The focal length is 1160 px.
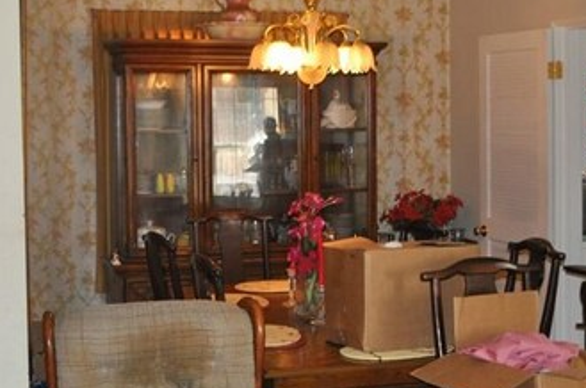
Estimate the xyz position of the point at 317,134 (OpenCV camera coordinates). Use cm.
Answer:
(14, -33, 647)

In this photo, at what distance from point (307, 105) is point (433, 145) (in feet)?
3.11

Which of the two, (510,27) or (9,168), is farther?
(510,27)

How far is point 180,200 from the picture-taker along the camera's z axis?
635cm

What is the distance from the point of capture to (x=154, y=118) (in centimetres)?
627

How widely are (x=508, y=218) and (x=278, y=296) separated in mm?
1877

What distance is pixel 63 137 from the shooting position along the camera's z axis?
6.42 metres

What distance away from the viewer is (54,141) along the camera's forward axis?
21.0 feet

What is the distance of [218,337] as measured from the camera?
3356 millimetres

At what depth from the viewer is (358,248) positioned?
3699 millimetres

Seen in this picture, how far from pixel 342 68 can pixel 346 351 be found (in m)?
1.47

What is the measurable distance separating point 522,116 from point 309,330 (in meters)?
2.40

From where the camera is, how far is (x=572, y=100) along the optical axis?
571cm

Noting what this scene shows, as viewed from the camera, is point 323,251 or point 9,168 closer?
point 9,168

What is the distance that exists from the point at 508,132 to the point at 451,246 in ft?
8.20

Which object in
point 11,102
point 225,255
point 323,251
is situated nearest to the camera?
point 11,102

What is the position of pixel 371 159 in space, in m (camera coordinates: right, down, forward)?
(0.45, -0.20, 6.59)

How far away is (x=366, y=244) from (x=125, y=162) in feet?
8.74

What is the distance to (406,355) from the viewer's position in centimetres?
363

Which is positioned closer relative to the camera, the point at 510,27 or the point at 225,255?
the point at 225,255

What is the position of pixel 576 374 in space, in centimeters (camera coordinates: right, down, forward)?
(75, 48, 307)

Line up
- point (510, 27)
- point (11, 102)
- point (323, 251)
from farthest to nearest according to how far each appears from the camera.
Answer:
point (510, 27) → point (323, 251) → point (11, 102)

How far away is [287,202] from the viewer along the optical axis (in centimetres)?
653
